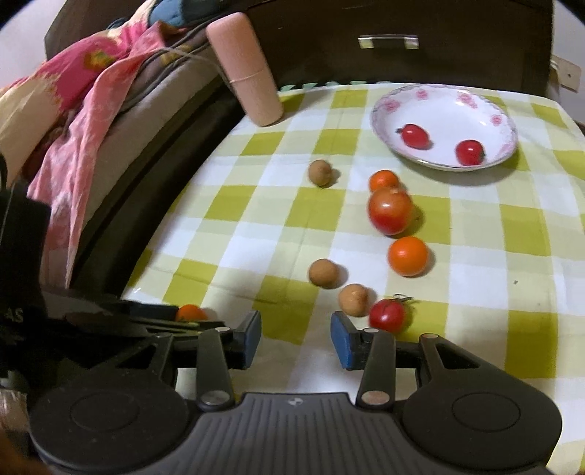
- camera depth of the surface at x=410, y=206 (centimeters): 22
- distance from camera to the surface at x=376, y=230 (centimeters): 25
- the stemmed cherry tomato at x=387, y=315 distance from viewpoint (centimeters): 18
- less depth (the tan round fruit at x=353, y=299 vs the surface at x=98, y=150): tan round fruit at x=353, y=299
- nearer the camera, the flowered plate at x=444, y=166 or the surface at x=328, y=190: flowered plate at x=444, y=166
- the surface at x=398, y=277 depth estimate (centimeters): 22
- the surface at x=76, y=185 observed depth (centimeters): 23
